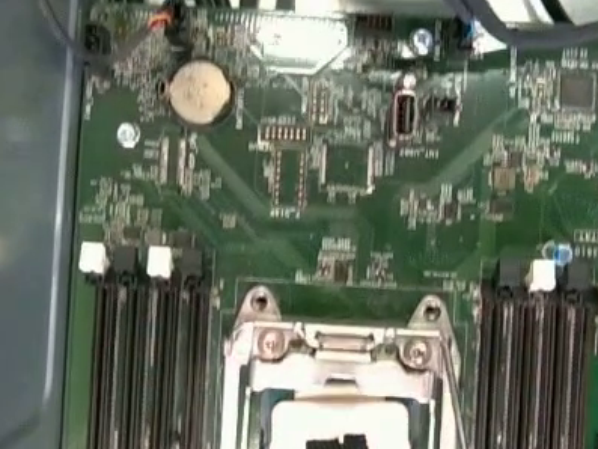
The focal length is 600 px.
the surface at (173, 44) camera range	0.20 m.
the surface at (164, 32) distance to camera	0.18 m.
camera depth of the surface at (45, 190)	0.18 m.
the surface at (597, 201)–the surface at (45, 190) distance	0.17 m.
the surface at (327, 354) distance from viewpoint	0.19 m.
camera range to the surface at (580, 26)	0.19 m.
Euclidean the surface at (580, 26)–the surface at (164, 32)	0.13 m.
